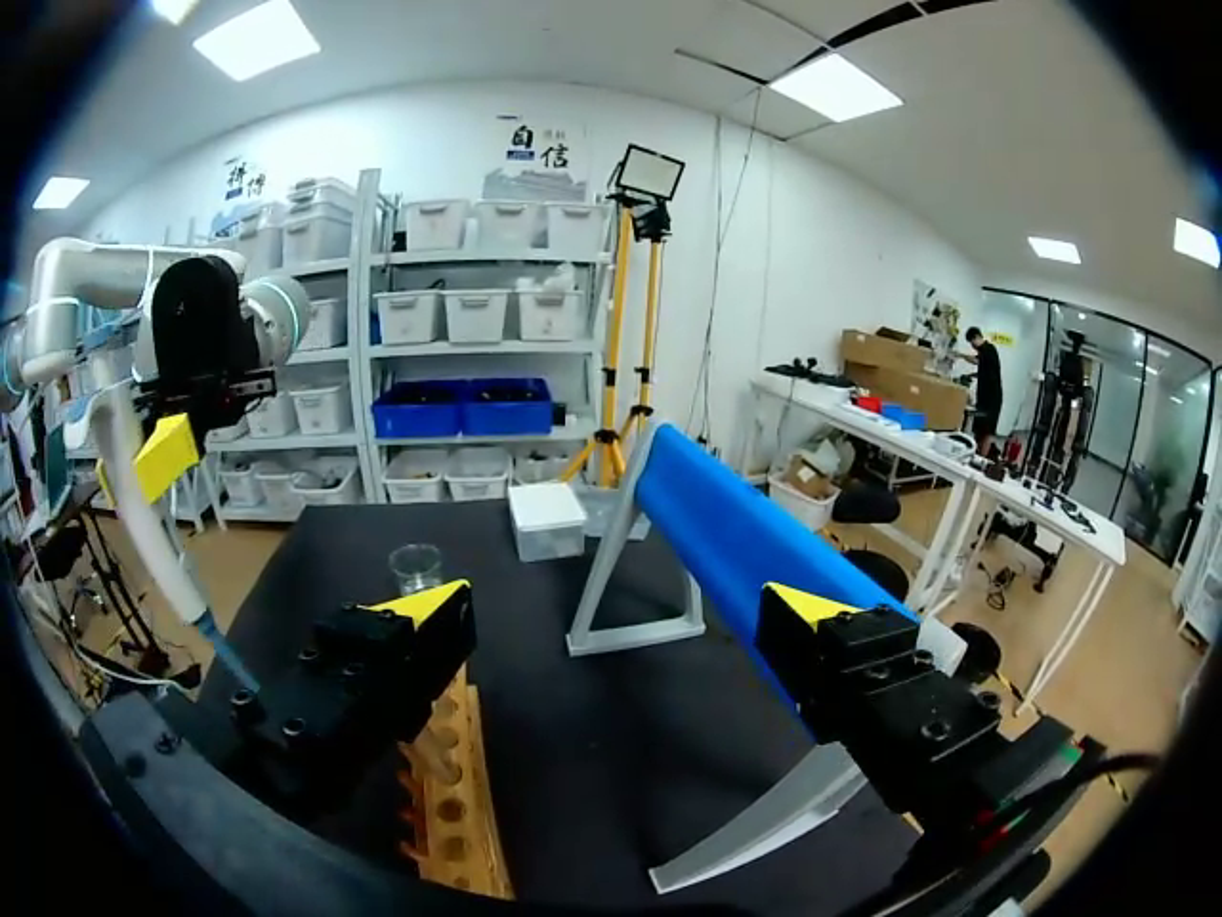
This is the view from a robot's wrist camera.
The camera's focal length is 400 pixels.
### Looking at the picture, what's the actual width of the white box @ (548, 516)? No need to be exact. Spell it out.
eleven centimetres

### How far from the camera would you say the white box @ (548, 516) is? No need to be exact. Spell it out.
fifty-eight centimetres

